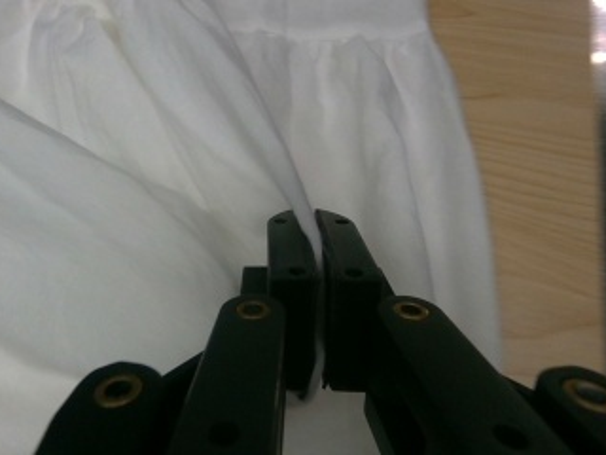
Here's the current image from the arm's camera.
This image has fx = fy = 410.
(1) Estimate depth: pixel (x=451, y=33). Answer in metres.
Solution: 0.228
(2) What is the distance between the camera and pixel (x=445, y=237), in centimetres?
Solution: 16.1
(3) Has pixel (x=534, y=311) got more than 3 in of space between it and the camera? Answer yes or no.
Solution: Yes
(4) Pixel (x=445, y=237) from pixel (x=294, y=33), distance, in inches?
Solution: 5.2
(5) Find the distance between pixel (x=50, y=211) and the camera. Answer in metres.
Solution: 0.169
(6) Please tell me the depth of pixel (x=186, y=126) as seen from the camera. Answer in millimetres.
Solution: 182
